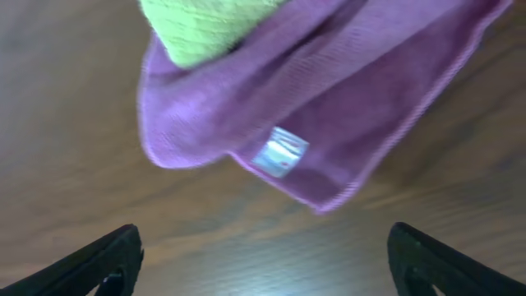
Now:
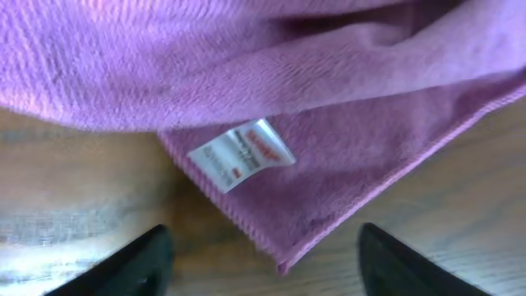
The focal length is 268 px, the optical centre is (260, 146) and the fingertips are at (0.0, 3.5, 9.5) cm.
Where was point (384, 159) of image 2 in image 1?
[394, 113]
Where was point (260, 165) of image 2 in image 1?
[296, 153]
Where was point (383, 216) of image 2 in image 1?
[423, 153]
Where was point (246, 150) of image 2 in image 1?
[283, 147]
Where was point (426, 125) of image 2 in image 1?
[425, 69]
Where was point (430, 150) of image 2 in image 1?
[436, 88]
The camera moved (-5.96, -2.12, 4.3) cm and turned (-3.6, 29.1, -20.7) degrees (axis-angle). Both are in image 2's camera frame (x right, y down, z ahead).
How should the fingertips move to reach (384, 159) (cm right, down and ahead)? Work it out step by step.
Same point in image 1: (394, 113)
Lens distortion: small
Without the rotation = (394, 113) rotated by (3.6, -29.1, 20.7) degrees = (256, 122)
Disparity in x = 256 - 384 = -128 px
Pixels from centre = 256 - 260 = -4 px
Depth = (focal length * move right - pixels from centre * move ahead) / disparity = (268 * (-5.96) - (-4) * 4.3) / (-128) = (-1597.28 - (-17.2)) / (-128) = -1580.08 / (-128) = 12.3 cm
Right of the camera = (x - centre x) * depth / focal length = (384 - 260) * 12.3 / 268 = 5.7 cm
Down from the camera = (y - centre y) * depth / focal length = (159 - 146) * 12.3 / 268 = 0.6 cm
From the fingertips = (right, down, depth) - fingertips = (5.7, 0.6, 12.3) - (0.0, 3.5, 9.5) = (5.7, -2.9, 2.8) cm
Between the fingers? no
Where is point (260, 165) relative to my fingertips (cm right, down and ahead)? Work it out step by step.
Same point in image 1: (296, 153)
Lens distortion: small
Without the rotation = (296, 153) rotated by (3.6, -29.1, 20.7) degrees = (156, 123)
Disparity in x = 156 - 260 = -104 px
Pixels from centre = 156 - 260 = -104 px
Depth = (focal length * move right - pixels from centre * move ahead) / disparity = (268 * (-5.96) - (-104) * 4.3) / (-104) = (-1597.28 - (-447.2)) / (-104) = -1150.08 / (-104) = 11.1 cm
Right of the camera = (x - centre x) * depth / focal length = (260 - 260) * 11.1 / 268 = 0.0 cm
Down from the camera = (y - centre y) * depth / focal length = (165 - 146) * 11.1 / 268 = 0.8 cm
From the fingertips = (right, down, depth) - fingertips = (0.0, 0.8, 11.1) - (0.0, 3.5, 9.5) = (0.0, -2.7, 1.6) cm
Between the fingers? no
